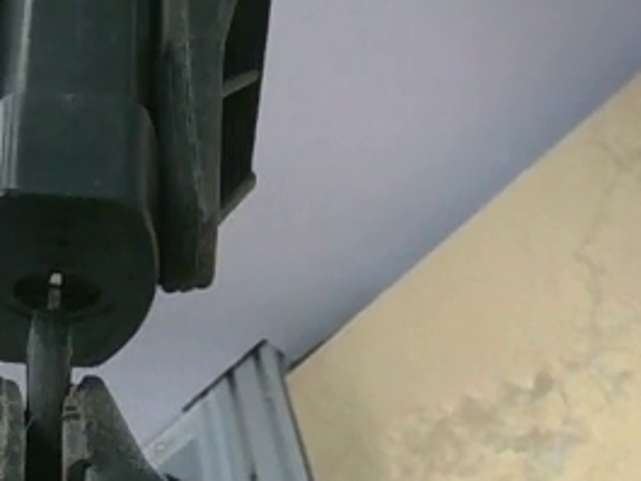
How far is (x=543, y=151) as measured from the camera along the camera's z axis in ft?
2.77

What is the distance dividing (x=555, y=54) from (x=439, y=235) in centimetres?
15.8

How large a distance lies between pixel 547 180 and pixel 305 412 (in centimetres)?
23.5

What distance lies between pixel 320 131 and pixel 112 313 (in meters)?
0.67

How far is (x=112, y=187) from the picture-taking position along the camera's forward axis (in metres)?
0.14

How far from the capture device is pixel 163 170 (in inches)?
6.12

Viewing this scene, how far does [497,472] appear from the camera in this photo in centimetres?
64.1

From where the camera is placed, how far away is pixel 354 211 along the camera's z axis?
845 millimetres

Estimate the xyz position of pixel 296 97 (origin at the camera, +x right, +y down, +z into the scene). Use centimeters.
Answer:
(-2.1, -10.3, 78.9)

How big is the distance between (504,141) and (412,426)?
0.782 ft

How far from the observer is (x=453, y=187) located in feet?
2.78

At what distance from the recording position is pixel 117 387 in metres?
0.90

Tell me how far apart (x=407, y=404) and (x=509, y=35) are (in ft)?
0.89

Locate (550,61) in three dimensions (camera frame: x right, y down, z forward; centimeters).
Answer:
(15.5, -12.6, 81.0)

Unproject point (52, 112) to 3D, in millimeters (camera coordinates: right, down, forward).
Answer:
(-36, -18, 140)

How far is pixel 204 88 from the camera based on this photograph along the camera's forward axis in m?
0.16

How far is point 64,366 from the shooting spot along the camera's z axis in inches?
5.37

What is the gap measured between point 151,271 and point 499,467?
53.1cm
